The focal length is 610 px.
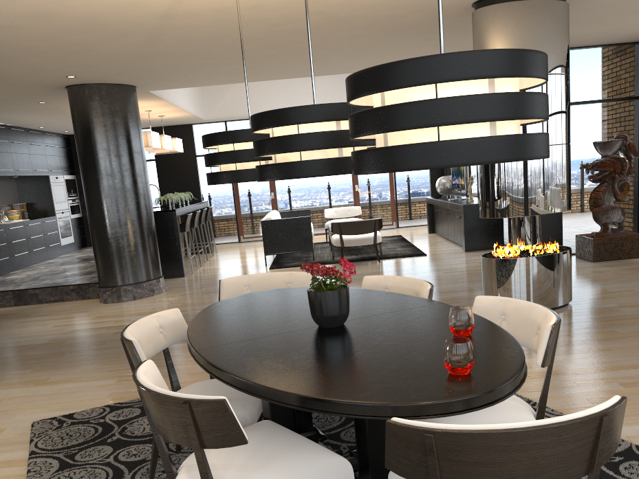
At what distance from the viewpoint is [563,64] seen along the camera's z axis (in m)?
5.37

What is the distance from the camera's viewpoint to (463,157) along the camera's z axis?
4.79ft

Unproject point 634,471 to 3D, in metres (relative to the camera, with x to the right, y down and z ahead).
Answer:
(1.40, 1.02, 2.60)

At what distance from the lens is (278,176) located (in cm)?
234

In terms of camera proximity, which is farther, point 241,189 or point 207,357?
point 241,189

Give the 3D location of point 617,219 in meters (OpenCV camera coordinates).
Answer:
(3.80, -0.25, 7.77)

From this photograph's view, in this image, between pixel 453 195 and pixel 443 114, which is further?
pixel 453 195

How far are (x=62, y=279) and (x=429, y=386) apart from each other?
324 inches

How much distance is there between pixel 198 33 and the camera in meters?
5.58

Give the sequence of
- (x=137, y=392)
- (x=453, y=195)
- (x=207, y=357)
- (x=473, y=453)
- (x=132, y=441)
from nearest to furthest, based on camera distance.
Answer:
(x=473, y=453) < (x=207, y=357) < (x=132, y=441) < (x=137, y=392) < (x=453, y=195)

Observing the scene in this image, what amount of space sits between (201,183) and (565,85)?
32.3 feet

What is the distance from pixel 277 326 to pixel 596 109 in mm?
7102

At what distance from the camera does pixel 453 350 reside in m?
1.86

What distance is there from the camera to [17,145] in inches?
441

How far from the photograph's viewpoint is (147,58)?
6.43 metres

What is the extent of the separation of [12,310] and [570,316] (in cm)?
685

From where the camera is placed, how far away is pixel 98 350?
18.3 ft

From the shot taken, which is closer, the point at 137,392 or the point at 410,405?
the point at 410,405

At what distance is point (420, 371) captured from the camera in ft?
6.39

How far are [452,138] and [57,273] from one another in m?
9.39

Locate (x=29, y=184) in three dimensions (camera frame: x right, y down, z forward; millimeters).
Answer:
(-5850, -1098, 12413)

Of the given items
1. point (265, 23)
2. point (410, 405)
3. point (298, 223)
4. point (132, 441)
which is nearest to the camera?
point (410, 405)

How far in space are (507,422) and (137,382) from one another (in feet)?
4.61
